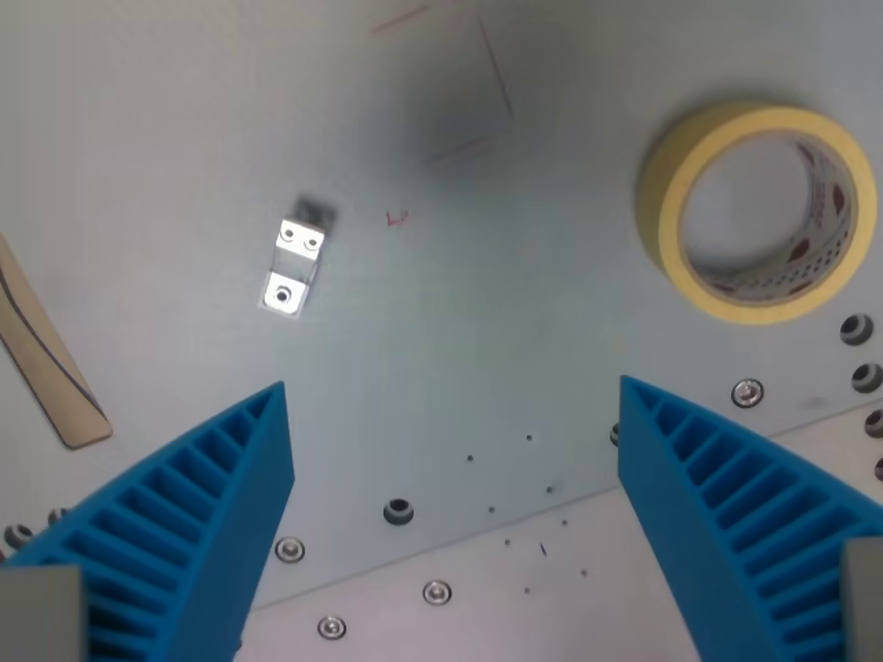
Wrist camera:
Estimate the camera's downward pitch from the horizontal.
~71°
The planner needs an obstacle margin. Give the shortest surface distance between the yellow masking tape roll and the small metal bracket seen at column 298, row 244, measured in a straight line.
~15.4cm
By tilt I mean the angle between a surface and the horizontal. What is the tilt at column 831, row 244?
~90°
